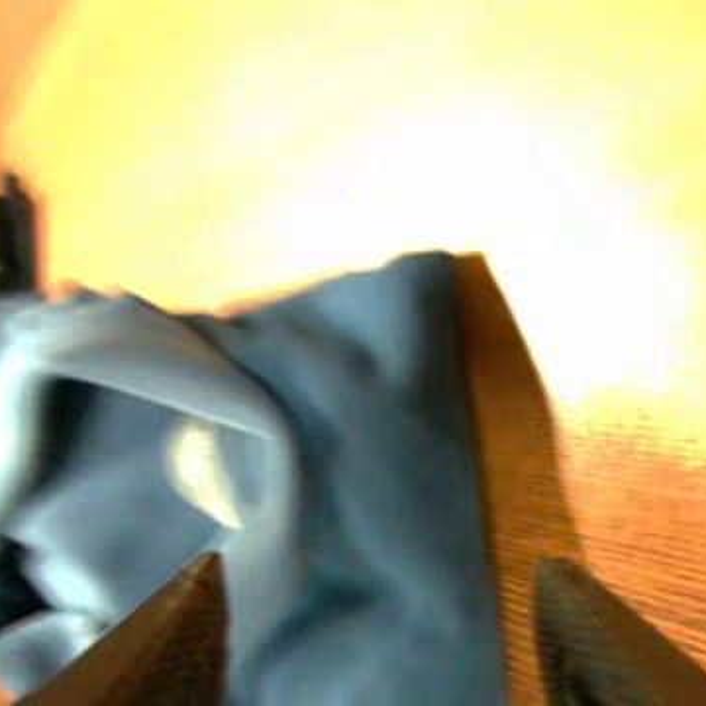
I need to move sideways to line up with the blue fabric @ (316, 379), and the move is 0.8 in left.
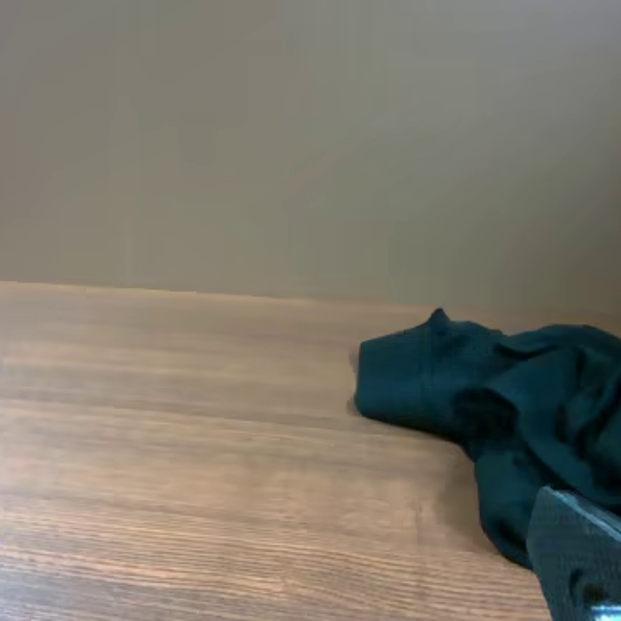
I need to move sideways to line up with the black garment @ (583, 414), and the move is 7.7 in right.
